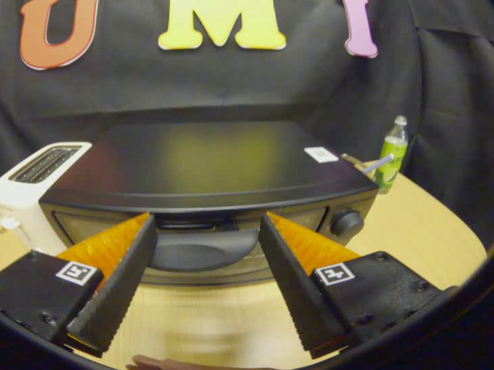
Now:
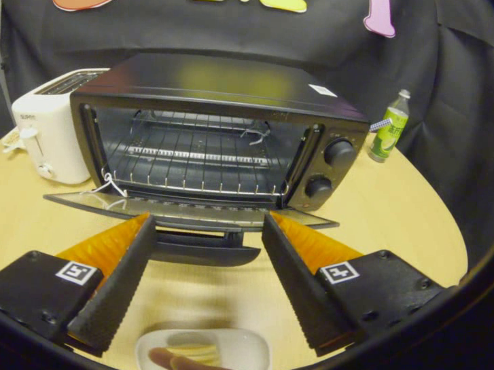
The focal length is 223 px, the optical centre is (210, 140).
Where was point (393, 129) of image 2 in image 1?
[394, 160]
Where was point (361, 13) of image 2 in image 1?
[342, 37]
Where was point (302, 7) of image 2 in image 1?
[281, 43]
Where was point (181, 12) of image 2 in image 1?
[155, 65]
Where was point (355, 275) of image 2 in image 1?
on the gripper
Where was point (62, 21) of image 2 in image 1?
[33, 81]
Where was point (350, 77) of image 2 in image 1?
[340, 109]
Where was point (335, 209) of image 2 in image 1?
hidden
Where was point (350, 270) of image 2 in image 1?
on the gripper
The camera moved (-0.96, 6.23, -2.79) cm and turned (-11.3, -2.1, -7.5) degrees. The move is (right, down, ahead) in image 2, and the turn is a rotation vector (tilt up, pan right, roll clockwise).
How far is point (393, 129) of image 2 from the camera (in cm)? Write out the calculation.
In image 1: (394, 160)
Lens distortion: too large to triangulate
Depth ≈ 37.1 cm
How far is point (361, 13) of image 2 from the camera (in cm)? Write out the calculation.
In image 1: (342, 37)
Lens distortion: too large to triangulate
Depth ≈ 46.2 cm
